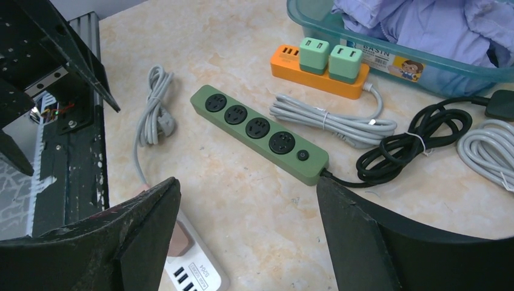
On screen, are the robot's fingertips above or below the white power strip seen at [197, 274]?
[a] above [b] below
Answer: a
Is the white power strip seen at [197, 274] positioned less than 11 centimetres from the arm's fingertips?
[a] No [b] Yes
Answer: a
